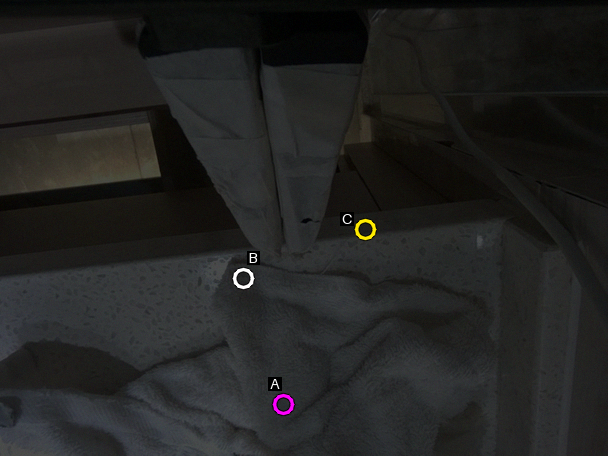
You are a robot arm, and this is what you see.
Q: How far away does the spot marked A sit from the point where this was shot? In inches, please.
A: About 8.0 inches
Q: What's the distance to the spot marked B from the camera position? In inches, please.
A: About 8.2 inches
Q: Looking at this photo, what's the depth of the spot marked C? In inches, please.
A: About 8.3 inches
